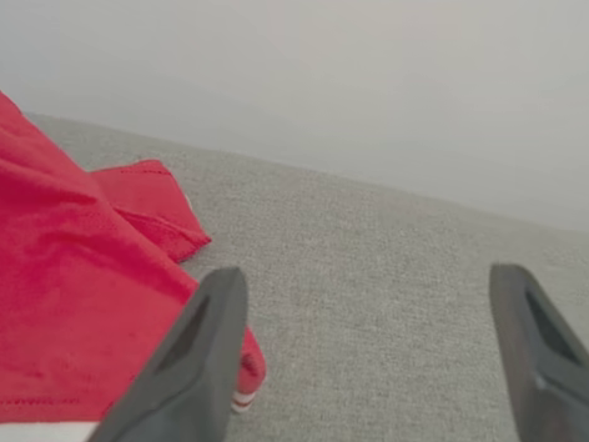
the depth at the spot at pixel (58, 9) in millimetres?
Roughly 576 mm.
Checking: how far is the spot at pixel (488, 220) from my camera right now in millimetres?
Roughly 415 mm.
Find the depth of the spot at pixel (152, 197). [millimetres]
Roughly 328 mm.
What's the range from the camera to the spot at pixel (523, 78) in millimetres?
Roughly 561 mm.
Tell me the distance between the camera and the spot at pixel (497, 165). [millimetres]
Roughly 612 mm.
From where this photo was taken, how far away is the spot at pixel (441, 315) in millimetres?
Roughly 308 mm.
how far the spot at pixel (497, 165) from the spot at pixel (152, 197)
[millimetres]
Roughly 402 mm.
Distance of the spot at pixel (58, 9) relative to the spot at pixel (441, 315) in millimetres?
Roughly 455 mm.
